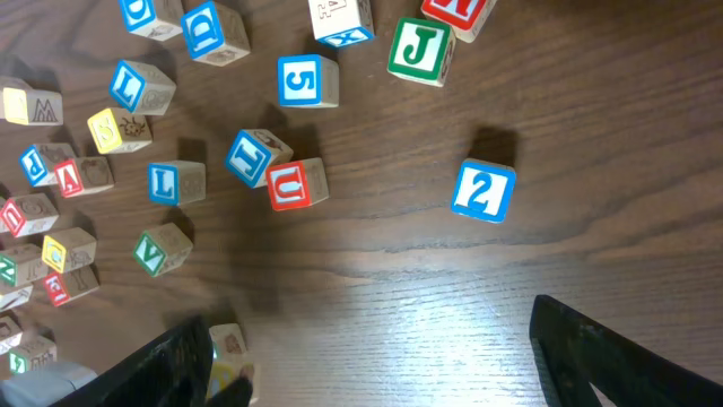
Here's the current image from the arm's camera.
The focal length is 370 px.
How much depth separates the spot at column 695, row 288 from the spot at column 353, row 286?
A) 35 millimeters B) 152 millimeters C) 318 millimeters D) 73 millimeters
D
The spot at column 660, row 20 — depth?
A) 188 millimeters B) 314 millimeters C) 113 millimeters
A
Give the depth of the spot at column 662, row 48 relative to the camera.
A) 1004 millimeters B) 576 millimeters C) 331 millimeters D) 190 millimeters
D
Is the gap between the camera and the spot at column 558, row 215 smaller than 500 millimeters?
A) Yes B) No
A
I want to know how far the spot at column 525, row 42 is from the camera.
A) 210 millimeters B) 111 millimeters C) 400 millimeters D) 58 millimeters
A
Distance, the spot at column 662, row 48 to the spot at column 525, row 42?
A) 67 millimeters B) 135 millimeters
A
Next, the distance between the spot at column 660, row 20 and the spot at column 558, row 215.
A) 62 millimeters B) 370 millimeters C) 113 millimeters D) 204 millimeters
C
